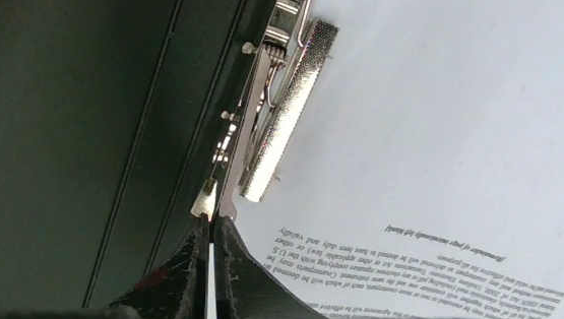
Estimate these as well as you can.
- range to the files seen at (464, 90): 18.3 centimetres.
- the metal spine clip seen at (280, 112) observed depth: 15.9 centimetres.
- the point at (303, 283) z-depth: 20.0 centimetres.
